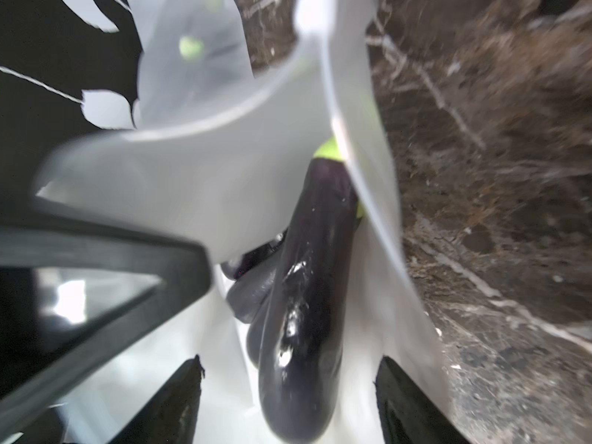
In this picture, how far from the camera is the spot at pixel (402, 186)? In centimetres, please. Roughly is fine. Looks like 19 centimetres.
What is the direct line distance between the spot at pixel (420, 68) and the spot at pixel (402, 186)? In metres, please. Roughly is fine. About 0.09 metres.
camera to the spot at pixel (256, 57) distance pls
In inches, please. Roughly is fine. Maybe 13 inches.
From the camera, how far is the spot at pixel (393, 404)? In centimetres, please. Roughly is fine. 8 centimetres.
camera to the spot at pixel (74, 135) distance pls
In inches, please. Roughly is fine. Looks like 18 inches.
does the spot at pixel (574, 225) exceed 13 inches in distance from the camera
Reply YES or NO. NO.
